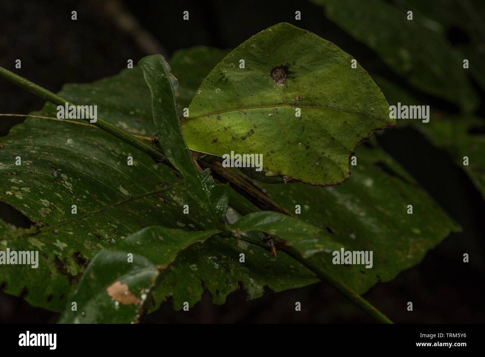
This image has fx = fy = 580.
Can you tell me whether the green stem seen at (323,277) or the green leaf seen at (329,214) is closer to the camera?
The green stem.
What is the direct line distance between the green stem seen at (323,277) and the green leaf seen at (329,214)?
Approx. 6.2 cm.
